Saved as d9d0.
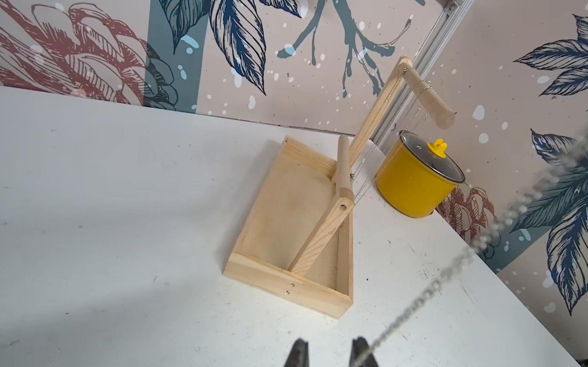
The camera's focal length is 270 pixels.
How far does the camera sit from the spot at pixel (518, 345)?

About 41.8 centimeters from the camera.

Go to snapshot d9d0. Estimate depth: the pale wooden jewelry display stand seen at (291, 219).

Approximately 42.7 centimeters.

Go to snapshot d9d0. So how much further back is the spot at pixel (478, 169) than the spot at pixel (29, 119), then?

26.1 centimeters farther.

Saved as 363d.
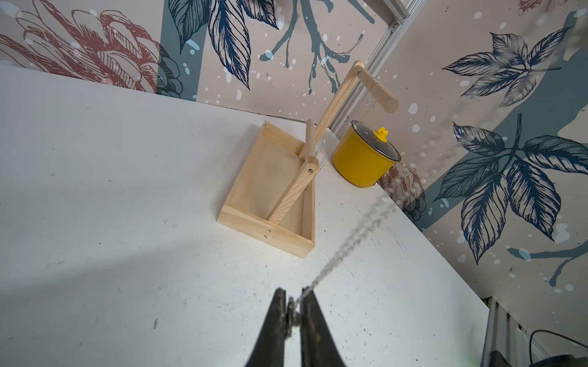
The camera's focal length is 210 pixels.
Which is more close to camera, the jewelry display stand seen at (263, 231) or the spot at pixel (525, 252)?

The jewelry display stand seen at (263, 231) is closer to the camera.

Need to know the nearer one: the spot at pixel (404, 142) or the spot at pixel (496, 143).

The spot at pixel (496, 143), I think.

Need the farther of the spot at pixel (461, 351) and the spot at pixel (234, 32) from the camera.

The spot at pixel (234, 32) is more distant.

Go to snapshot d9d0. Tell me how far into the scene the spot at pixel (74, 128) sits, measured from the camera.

Looks like 39.7 centimeters.

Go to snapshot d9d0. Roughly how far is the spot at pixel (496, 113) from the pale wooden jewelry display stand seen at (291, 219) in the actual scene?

56.0 centimeters or so.

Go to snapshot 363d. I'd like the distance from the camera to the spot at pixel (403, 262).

Somewhere near 47.3 centimeters.

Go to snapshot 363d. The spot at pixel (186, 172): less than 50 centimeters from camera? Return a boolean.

True

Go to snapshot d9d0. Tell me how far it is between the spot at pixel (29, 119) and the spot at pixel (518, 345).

Just about 79.2 centimeters.

